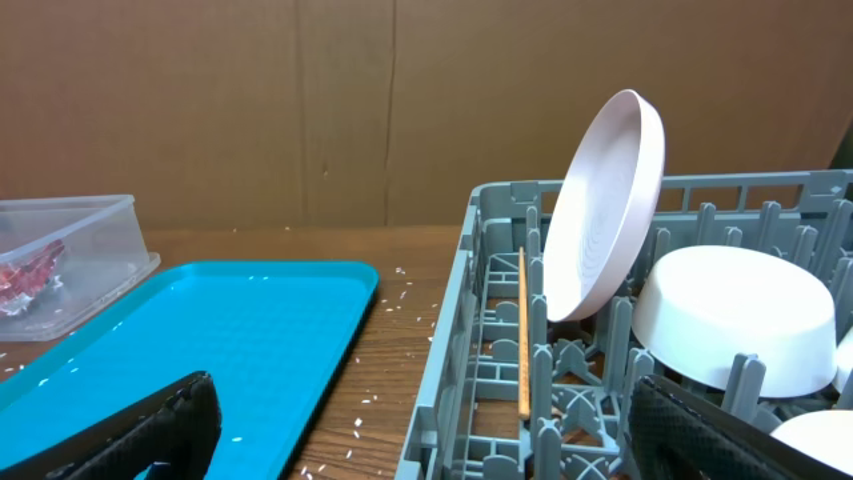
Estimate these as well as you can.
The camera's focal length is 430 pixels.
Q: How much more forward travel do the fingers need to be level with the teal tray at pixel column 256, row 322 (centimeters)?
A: 30.3 cm
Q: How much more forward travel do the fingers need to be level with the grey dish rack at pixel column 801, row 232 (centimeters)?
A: 24.5 cm
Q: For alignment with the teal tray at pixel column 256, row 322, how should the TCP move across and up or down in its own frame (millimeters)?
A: left: 177 mm; down: 198 mm
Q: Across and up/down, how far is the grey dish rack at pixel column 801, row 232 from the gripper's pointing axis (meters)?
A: right: 0.304 m; down: 0.068 m
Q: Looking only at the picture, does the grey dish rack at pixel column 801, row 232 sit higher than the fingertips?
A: yes
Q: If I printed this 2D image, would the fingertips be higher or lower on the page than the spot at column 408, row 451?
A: higher
